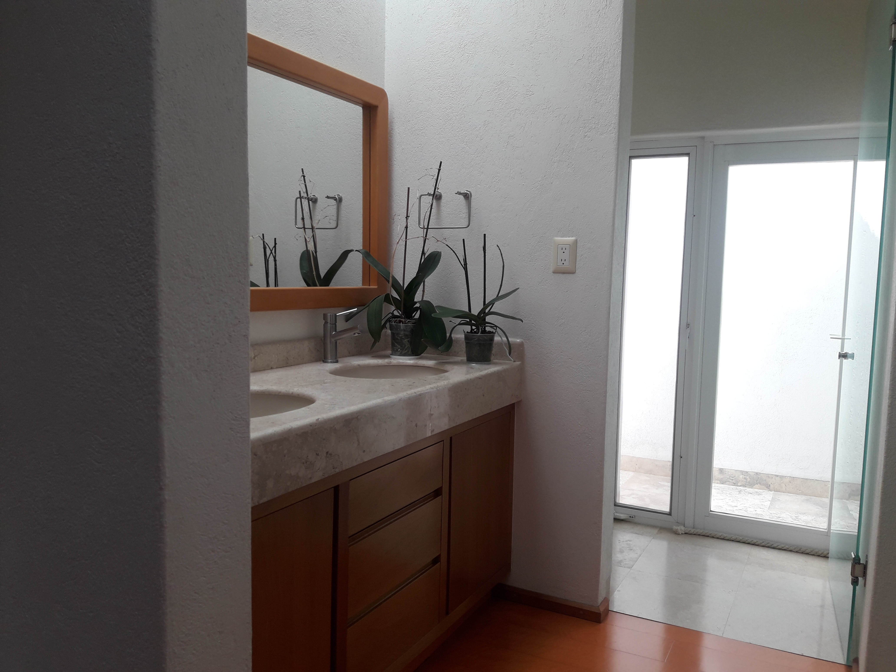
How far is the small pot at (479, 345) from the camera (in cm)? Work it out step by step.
Opposite edges: (464, 334), (495, 334)
Actual size ≈ 11.0 cm
Apparent size = 495 − 464 = 31 px
Focal length ≈ 720 px
Depth = focal length × actual size ÷ apparent size = 720 × 11.0 ÷ 31 = 255.5 cm
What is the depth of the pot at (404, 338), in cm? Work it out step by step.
Opposite edges: (403, 319), (404, 357)
Actual size ≈ 14.0 cm
Apparent size = √((404 − 403)² + (357 − 319)²) = 38 px
Depth = focal length × actual size ÷ apparent size = 720 × 14.0 ÷ 38 = 265.3 cm
